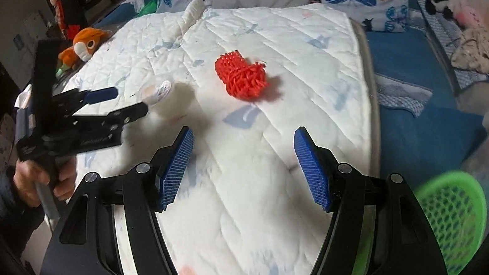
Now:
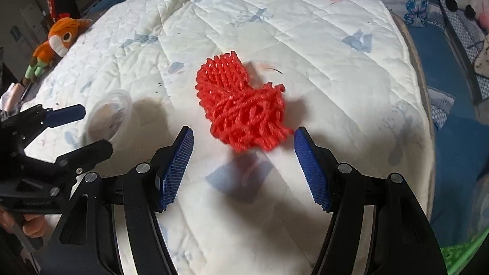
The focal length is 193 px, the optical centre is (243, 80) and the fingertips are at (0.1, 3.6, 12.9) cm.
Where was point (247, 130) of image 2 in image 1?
[245, 82]
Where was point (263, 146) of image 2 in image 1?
[254, 91]
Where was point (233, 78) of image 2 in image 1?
[237, 63]
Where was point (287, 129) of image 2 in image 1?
[266, 82]
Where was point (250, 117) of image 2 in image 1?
[247, 76]
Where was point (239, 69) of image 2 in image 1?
[240, 59]
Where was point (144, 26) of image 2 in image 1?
[169, 36]
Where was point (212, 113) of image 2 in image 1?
[227, 78]
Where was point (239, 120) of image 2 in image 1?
[241, 77]
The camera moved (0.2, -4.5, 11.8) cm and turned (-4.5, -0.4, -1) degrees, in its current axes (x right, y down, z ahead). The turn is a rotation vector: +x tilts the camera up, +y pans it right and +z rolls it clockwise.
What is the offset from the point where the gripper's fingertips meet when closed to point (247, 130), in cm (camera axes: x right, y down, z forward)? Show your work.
Match in image 1: (245, 82)
Lens distortion: small
Corrected for the turn = (245, 82) rotated by (4.5, 0.4, 1) degrees = (246, 67)
Parallax in y = 67 - 130 = -63 px
Pixels from centre = 67 - 80 = -13 px
Depth = (focal length * move down - pixels from centre * move ahead) / parallax = (193 * (-4.5) - (-13) * 11.8) / (-63) = (-868.5 - (-153.4)) / (-63) = -715.1 / (-63) = 11.4 cm
Right of the camera = (x - centre x) * depth / focal length = (247 - 243) * 11.4 / 193 = 0.2 cm
Down from the camera = (y - centre y) * depth / focal length = (130 - 80) * 11.4 / 193 = 3.0 cm
From the fingertips = (right, down, depth) - fingertips = (0.2, 3.0, 11.4) - (0.1, 3.6, 12.9) = (0.1, -0.6, -1.5) cm
Is that point where the fingertips would close? maybe
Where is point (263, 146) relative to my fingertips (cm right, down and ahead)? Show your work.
Match in image 1: (254, 91)
Lens distortion: small
Corrected for the turn = (254, 91) rotated by (4.5, 0.4, 1) degrees = (255, 76)
Parallax in y = 76 - 146 = -70 px
Pixels from centre = 76 - 80 = -4 px
Depth = (focal length * move down - pixels from centre * move ahead) / parallax = (193 * (-4.5) - (-4) * 11.8) / (-70) = (-868.5 - (-47.2)) / (-70) = -821.3 / (-70) = 11.7 cm
Right of the camera ~ 1.3 cm
Down from the camera ~ 4.2 cm
From the fingertips = (right, down, depth) - fingertips = (1.3, 4.2, 11.7) - (0.1, 3.6, 12.9) = (1.2, 0.6, -1.2) cm
Is that point where the fingertips would close? yes
